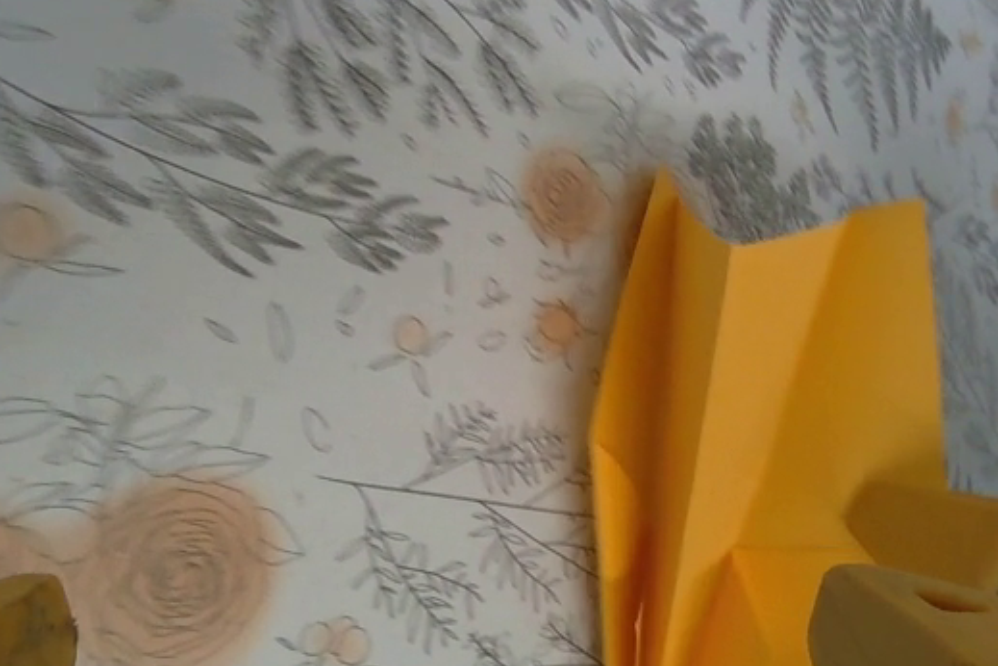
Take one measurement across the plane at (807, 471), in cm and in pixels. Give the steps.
Actual span ~ 10.0 cm
Edges: (590, 486), (945, 463)
Apparent span = sqrt((945 - 590)**2 + (486 - 463)**2) = 356 px
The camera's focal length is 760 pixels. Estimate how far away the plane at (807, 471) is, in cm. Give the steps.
Depth = focal length * actual span / apparent span = 760 * 10.0 / 356 = 21.3 cm
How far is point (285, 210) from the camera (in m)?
0.175
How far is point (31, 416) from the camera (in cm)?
14.7
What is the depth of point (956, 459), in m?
0.355
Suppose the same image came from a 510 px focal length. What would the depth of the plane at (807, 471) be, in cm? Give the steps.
Depth = focal length * actual span / apparent span = 510 * 10.0 / 356 = 14.3 cm
